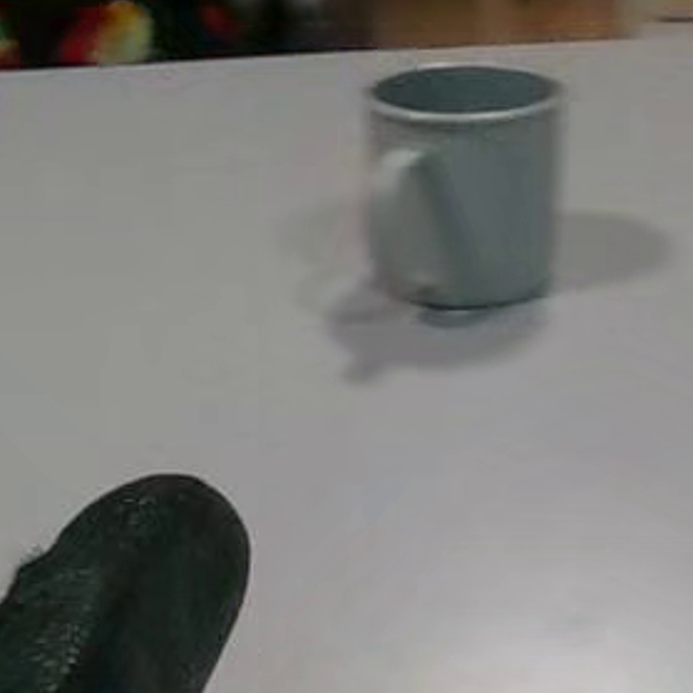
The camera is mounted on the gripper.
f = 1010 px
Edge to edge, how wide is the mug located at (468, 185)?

75 millimetres

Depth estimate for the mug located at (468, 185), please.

370 millimetres

